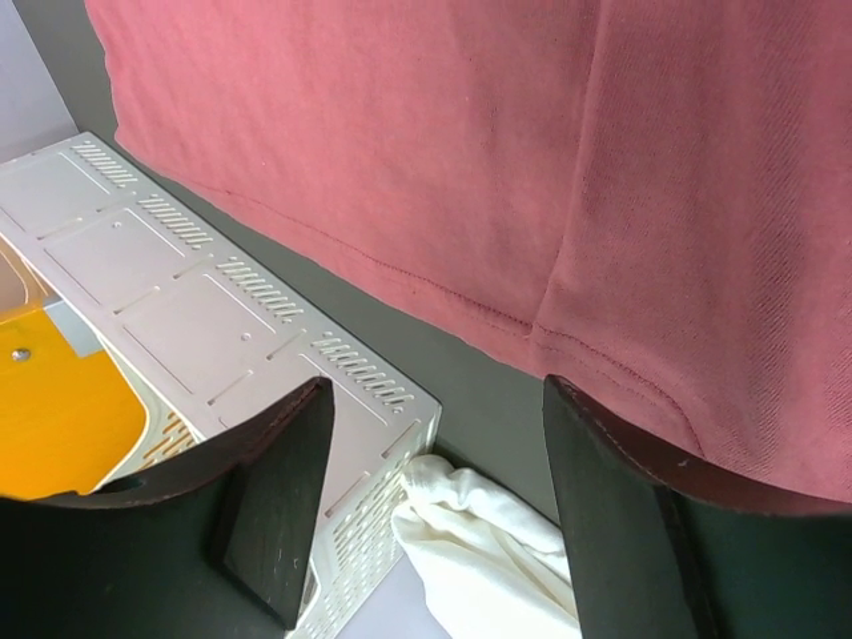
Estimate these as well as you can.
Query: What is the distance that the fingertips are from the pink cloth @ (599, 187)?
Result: Close to 6.9 centimetres.
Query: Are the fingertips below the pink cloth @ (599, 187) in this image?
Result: Yes.
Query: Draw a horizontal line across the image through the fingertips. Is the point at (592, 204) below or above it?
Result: In the image, the point at (592, 204) is above the fingertips.
